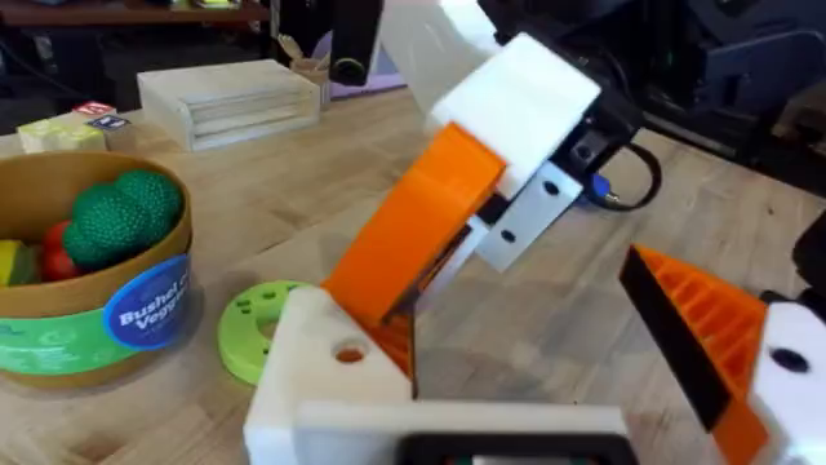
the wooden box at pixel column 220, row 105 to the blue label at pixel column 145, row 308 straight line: 34.9 cm
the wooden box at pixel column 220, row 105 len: 21.1 cm
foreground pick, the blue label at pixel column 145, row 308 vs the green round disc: the blue label
